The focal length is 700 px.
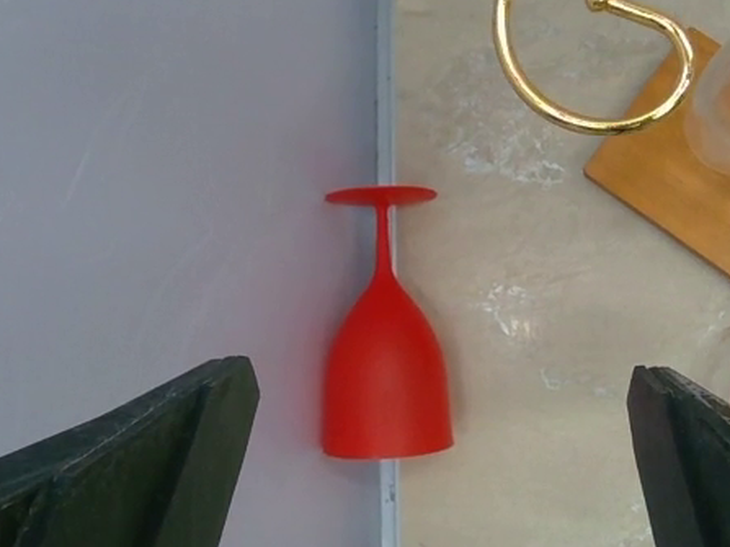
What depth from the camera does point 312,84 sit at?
44.4 cm

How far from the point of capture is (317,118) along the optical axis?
449mm

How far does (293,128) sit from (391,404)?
0.566ft

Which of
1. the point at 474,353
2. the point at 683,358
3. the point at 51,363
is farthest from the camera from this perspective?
the point at 474,353

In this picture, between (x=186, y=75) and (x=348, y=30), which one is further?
(x=348, y=30)

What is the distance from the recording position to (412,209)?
0.493 meters

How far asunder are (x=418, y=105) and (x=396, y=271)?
0.119 meters

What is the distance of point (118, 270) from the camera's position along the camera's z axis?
0.287m

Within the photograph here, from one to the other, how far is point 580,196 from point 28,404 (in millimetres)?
339

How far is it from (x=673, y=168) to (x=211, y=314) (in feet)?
0.941

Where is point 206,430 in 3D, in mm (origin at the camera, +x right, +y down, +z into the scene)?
(-25, 25, 120)

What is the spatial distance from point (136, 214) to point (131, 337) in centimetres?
4.9

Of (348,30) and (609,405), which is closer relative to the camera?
(609,405)

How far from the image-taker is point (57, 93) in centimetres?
26.0

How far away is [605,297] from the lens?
447 millimetres

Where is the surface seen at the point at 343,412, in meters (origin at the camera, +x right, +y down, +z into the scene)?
(-0.011, 0.082, 0.428)

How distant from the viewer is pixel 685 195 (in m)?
0.414

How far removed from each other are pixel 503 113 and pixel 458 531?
285mm

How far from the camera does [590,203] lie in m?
0.452

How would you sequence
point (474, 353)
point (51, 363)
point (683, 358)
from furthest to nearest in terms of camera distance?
point (474, 353) → point (683, 358) → point (51, 363)

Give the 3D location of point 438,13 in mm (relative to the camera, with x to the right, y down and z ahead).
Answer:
(53, -186, 491)

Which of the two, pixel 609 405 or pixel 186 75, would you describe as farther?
pixel 609 405

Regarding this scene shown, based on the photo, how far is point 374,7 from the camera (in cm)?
50.7
